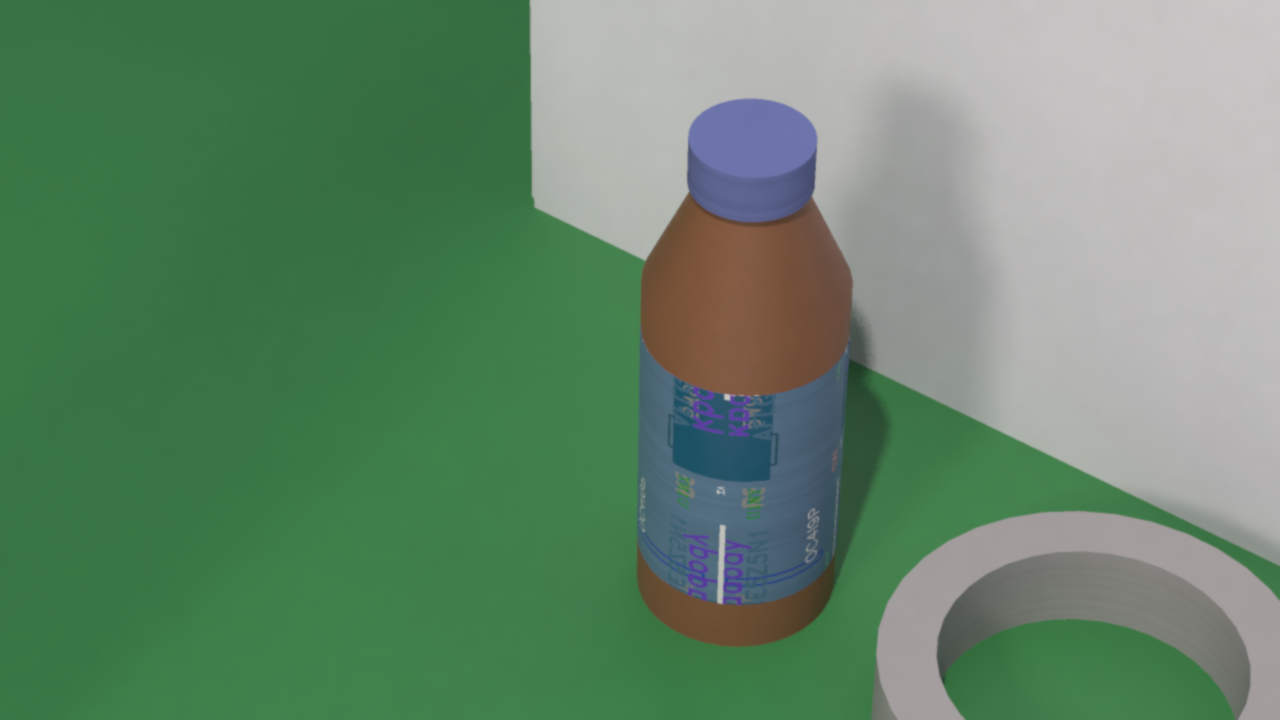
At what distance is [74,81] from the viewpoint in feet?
3.583

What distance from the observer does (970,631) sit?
35.97 inches

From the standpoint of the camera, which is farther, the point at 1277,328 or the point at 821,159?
the point at 821,159

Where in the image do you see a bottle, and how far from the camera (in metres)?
[742,386], 0.860 metres

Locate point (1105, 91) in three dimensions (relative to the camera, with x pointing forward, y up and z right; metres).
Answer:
(0.890, 0.066, 0.114)

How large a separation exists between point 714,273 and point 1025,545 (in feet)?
0.398

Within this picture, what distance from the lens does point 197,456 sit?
0.969 m

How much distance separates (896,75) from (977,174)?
0.033 meters

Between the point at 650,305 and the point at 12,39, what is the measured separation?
1.058 feet

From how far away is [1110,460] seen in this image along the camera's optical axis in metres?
0.959

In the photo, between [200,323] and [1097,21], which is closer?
[1097,21]

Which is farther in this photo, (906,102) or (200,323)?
(200,323)

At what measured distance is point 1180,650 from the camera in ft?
3.012

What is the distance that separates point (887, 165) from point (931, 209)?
16mm

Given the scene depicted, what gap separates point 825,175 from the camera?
967mm

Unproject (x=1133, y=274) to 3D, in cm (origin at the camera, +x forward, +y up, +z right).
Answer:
(91.8, 2.2, 12.4)

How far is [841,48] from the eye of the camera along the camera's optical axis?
938mm

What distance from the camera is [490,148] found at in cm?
107.0
